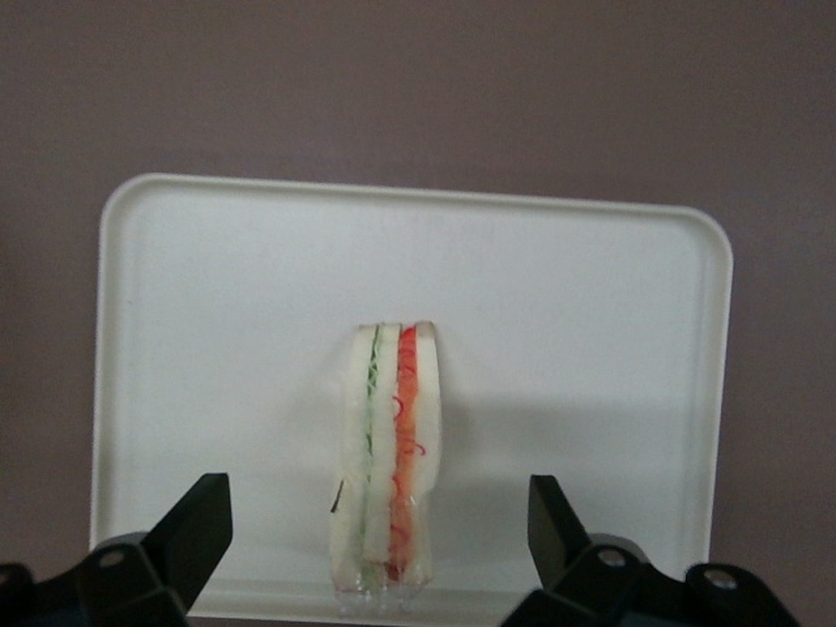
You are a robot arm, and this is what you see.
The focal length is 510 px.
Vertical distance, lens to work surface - 31.5 cm
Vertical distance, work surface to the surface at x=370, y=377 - 3.3 cm
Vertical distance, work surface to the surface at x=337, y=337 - 0.0 cm
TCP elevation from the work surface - 15.3 cm
